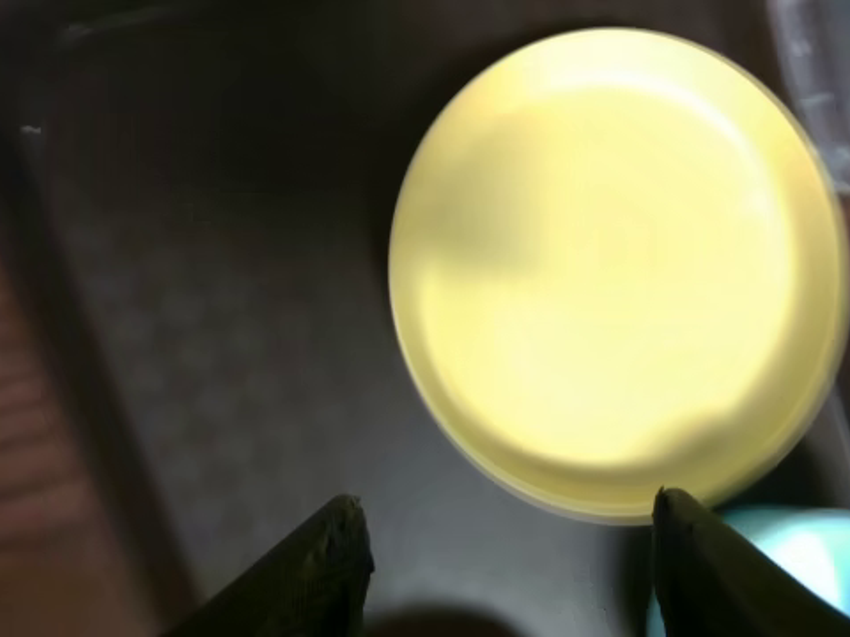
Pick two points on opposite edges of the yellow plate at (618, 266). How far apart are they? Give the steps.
Physical span ≈ 18.3 cm
Edges: (399, 338), (837, 208)
Span in the image = √((837 - 399)² + (338 - 208)²) = 457 px
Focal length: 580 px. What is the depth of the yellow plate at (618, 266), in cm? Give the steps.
Distance = focal length · physical span / span in the image = 580 · 18.3 / 457 = 23.2 cm
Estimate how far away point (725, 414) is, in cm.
23.9
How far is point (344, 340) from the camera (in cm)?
21.0
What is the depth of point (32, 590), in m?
0.192
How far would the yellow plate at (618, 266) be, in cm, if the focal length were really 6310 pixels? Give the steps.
Distance = focal length · physical span / span in the image = 6310 · 18.3 / 457 = 252.7 cm
